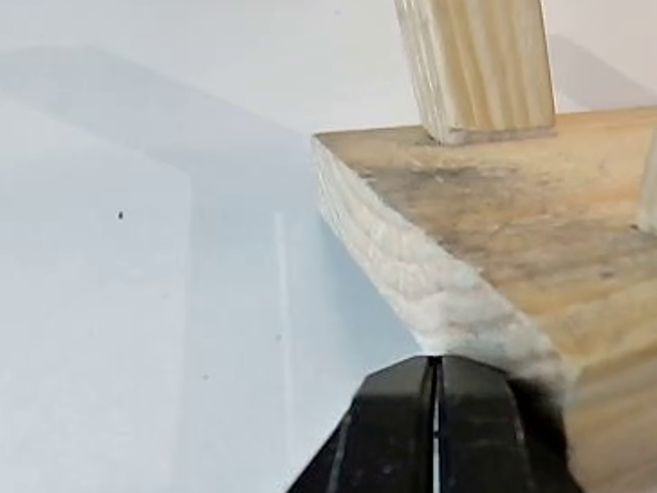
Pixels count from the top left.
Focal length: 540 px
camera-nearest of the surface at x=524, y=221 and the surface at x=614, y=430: the surface at x=614, y=430
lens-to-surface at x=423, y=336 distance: 10.9 cm
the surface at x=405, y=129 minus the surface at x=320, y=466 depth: 10.4 cm
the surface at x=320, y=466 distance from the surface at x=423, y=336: 5.0 cm
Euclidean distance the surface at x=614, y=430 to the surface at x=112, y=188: 16.2 cm
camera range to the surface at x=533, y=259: 8.8 cm
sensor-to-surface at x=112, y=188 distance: 18.7 cm
